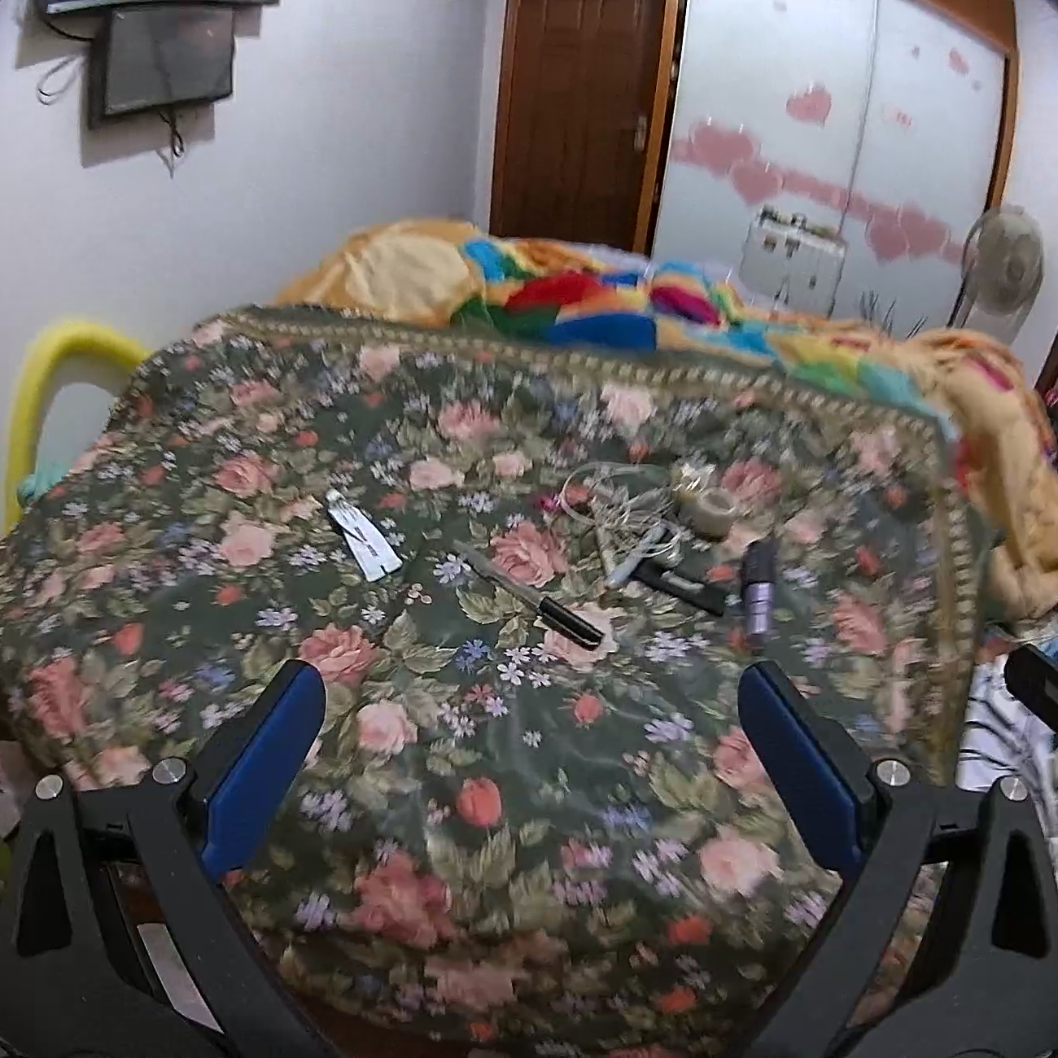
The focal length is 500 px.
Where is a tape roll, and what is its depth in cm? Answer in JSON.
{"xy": [713, 512], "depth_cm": 37.4}
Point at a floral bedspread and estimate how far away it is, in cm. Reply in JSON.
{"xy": [527, 839], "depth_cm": 21.5}
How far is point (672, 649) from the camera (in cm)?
30.7
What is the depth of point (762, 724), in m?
0.10
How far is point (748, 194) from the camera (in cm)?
149.6
